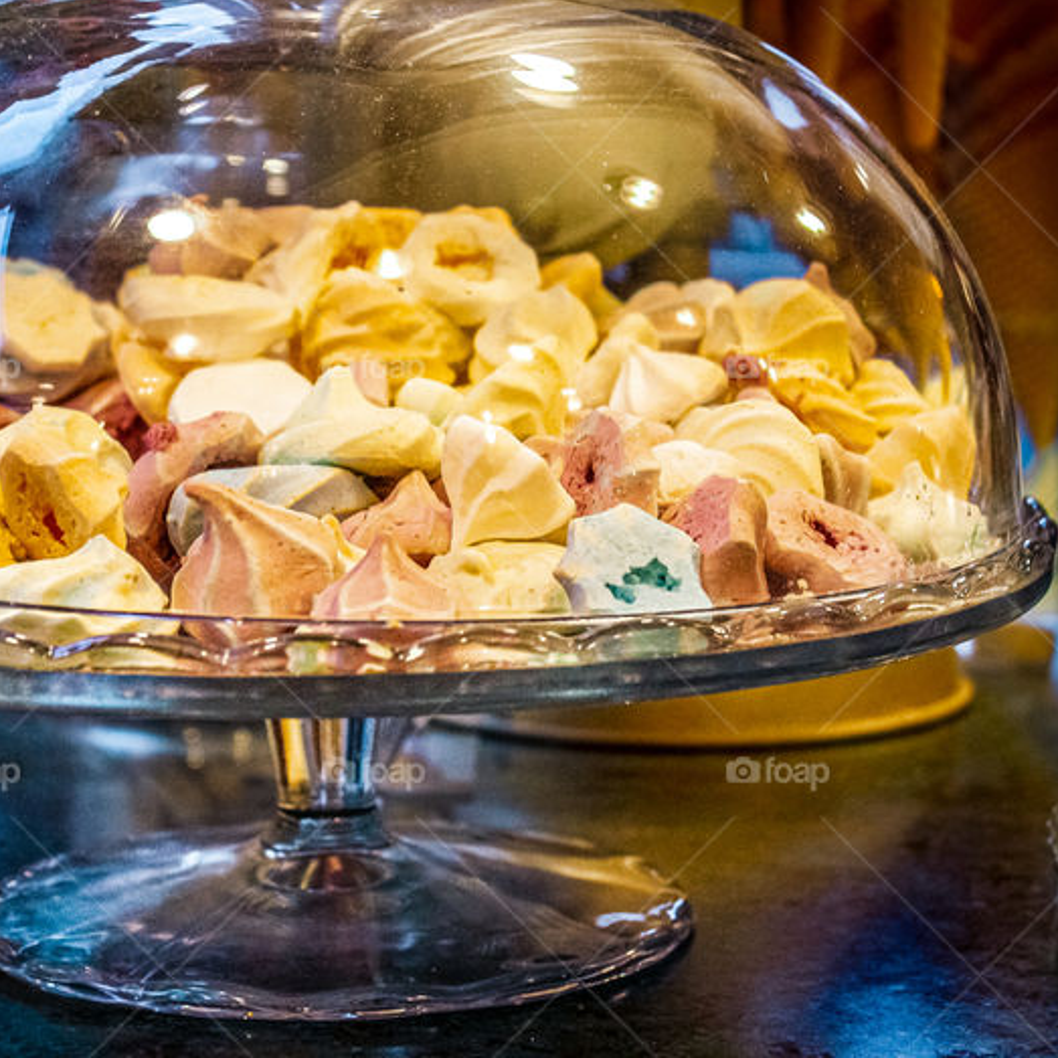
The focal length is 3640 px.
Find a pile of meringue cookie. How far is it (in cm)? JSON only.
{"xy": [330, 444], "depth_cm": 75.5}
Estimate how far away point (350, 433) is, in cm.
75.6
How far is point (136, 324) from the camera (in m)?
0.797
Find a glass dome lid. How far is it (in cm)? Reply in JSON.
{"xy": [324, 304], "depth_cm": 79.7}
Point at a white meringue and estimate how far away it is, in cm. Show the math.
Location: (272, 492)
Endpoints: (166, 508), (367, 484)
Size in the image = sqrt((367 - 166)**2 + (508 - 484)**2) = 202 px
True size ~ 4.2 cm
Distance = focal length * true size / size in the image = 3640 * 4.2 / 202 = 75.7 cm
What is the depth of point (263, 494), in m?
0.748
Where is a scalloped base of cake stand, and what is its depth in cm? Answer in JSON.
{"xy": [332, 925], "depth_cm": 82.6}
